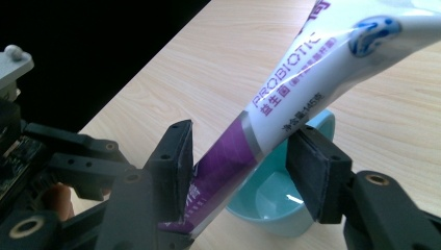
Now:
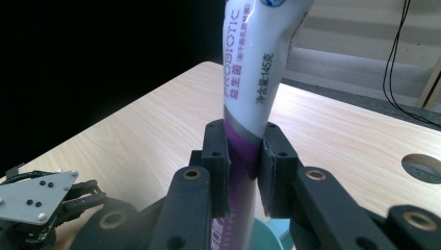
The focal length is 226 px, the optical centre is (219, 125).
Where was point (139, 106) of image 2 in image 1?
[162, 58]
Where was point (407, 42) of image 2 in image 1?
out of view
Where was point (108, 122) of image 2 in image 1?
[138, 79]
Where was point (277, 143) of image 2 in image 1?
on the gripper
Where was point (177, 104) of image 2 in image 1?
[197, 46]
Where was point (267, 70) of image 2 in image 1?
moved
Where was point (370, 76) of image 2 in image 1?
out of view
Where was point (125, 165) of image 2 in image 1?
[161, 112]
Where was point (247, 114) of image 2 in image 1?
moved
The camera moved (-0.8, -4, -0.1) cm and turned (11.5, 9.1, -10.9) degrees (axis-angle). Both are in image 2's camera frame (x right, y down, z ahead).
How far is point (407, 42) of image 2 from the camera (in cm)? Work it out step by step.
Same point in image 1: out of view, so can't triangulate
Estimated depth ~ 108.1 cm
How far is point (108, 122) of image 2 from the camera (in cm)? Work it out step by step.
Same point in image 1: (138, 79)
Lens distortion: small
With the camera's turn undone = (138, 79) rotated by (-11.5, -9.1, 10.9) degrees = (104, 105)
Disparity in y = 105 - 122 = -17 px
Pixels from centre = 105 - 125 = -20 px
Depth = (focal length * move down - pixels from centre * move ahead) / disparity = (226 * (-4) - (-20) * (-0.1)) / (-17) = (-904 - 2) / (-17) = -906 / (-17) = 53.3 cm
